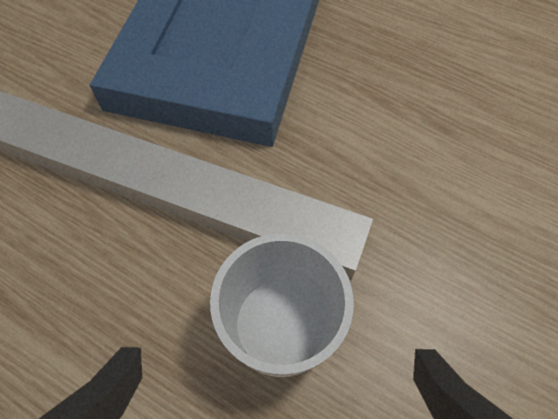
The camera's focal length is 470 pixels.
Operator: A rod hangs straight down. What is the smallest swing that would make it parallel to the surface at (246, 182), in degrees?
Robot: 90
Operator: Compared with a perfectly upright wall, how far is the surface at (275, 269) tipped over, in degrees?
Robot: 7
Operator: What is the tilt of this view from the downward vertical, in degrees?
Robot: 27
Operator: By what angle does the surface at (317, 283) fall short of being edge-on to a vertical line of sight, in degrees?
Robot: 7
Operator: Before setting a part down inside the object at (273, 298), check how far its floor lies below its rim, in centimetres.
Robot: 4.1
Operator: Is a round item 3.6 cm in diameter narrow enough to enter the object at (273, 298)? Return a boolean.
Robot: True
